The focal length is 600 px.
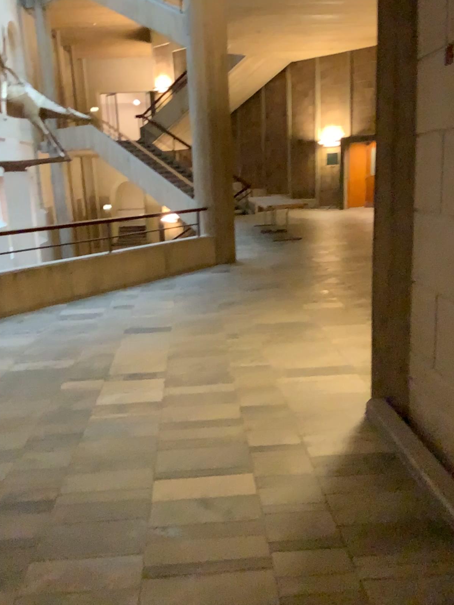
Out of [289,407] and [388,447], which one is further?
[289,407]

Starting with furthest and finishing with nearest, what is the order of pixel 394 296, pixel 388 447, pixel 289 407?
pixel 289 407 → pixel 394 296 → pixel 388 447

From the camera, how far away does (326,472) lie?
2967mm

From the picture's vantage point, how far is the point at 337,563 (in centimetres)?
229

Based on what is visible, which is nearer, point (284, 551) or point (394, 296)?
point (284, 551)

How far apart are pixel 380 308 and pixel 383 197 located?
2.15 ft

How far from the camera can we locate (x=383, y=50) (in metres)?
3.25

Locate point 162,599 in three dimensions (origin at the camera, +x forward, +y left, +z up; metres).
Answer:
(2.14, 0.23, -1.07)

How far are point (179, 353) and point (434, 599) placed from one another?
10.3 feet

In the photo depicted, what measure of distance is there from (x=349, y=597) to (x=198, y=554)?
61 cm

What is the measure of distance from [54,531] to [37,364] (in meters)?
2.43

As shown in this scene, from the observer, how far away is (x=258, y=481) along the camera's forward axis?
2915 mm

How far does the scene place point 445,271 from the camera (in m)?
2.91

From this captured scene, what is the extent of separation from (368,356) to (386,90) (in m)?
1.98

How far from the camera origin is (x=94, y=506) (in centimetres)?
275

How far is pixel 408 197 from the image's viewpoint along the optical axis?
130 inches

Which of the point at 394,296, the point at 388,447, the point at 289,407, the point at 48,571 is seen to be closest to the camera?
the point at 48,571

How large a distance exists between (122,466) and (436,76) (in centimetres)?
248

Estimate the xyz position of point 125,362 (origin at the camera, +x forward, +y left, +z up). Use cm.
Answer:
(478, 81, -48)

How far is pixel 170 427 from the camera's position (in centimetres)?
357

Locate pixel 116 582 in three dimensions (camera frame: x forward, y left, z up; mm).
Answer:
(2240, 413, -1053)

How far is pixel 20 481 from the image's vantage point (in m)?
3.00

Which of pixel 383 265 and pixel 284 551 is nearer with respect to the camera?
pixel 284 551
